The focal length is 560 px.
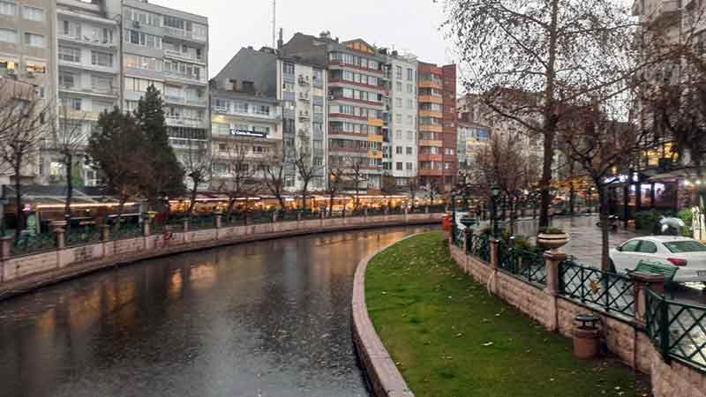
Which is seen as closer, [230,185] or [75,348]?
[75,348]

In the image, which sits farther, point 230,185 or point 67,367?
point 230,185

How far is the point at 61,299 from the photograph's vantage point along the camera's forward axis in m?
20.0

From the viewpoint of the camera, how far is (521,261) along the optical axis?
1402 centimetres

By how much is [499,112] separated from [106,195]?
3581 cm

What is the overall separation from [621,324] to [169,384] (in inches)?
329

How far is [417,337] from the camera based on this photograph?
12.1m

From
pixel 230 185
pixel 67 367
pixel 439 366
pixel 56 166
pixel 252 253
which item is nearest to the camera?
pixel 439 366

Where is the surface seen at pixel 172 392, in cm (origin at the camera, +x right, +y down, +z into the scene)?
(-342, 367, 1059)

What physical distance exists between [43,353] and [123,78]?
49101mm

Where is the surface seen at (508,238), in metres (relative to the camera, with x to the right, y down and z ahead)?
(5.19, 1.34, 18.64)

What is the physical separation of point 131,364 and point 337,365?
4531 mm

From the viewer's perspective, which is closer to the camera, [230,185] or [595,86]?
[595,86]

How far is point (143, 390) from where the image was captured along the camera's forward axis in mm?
10688

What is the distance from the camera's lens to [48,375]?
1164cm

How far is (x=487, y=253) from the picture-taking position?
17.4 m

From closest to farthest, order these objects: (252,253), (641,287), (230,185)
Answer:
(641,287) < (252,253) < (230,185)

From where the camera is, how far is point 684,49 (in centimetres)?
1429

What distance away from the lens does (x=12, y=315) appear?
17.5 meters

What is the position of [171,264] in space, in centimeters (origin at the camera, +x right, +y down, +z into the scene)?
(-967, 351, 2984)

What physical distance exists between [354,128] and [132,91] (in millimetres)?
32015

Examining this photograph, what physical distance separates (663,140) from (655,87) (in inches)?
80.4

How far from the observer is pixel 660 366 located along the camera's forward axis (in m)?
7.10
